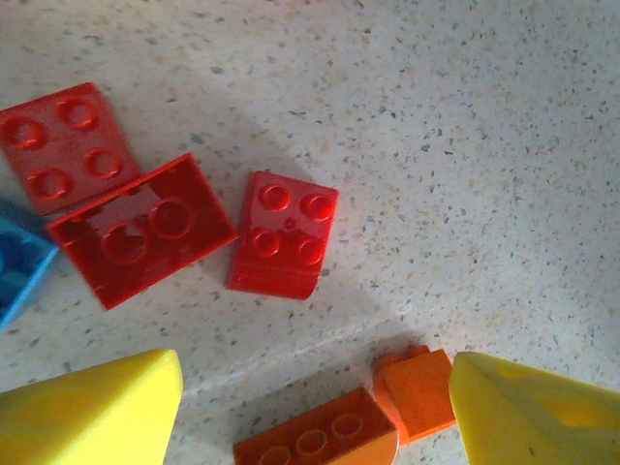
**Question:** Mirror the photo across its vertical centre line. From the small blue brick located at (x=29, y=252), which way is the orange lego located at (x=412, y=392) now, right or left?
**Answer:** Left.

**Question:** If the image is rotated 180 degrees, which side of the orange lego located at (x=412, y=392) does the small blue brick located at (x=29, y=252) end up on: left or right?
**Answer:** Right.

